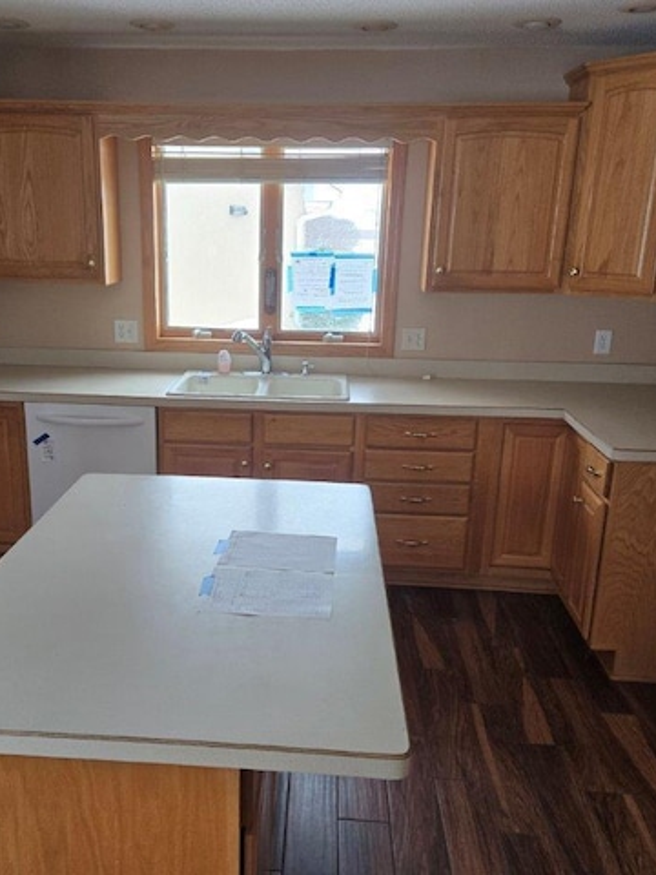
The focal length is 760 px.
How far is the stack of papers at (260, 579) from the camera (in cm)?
153.2
